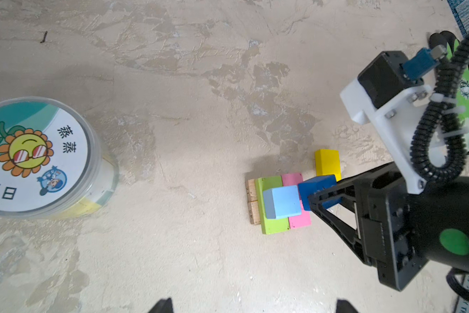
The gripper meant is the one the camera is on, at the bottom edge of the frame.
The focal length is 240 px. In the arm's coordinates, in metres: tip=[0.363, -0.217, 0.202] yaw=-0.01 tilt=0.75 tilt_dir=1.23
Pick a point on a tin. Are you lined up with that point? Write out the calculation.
Tin: at (26, 155)
Going straight down, the gripper lands at: (202, 242)
Error right in the image ≈ -0.135 m
Error up in the image ≈ 0.068 m
Image right, in the arm's axes = (cos(yaw), sin(yaw)) = (cos(-0.01), sin(-0.01)) = (1.000, -0.010)
Image up, in the arm's axes = (-sin(yaw), cos(yaw)) = (0.010, 1.000)
Move = error right * image right + error up * image up = -0.135 * (1.000, -0.010) + 0.068 * (0.010, 1.000) = (-0.134, 0.069) m
New position = tip + move = (0.363, -0.217) + (-0.134, 0.069) = (0.229, -0.148) m
Length of the move = sqrt((-0.134)^2 + 0.069^2) = 0.151 m
Lined up (within 0.02 m)? 0.151 >= 0.02, so no
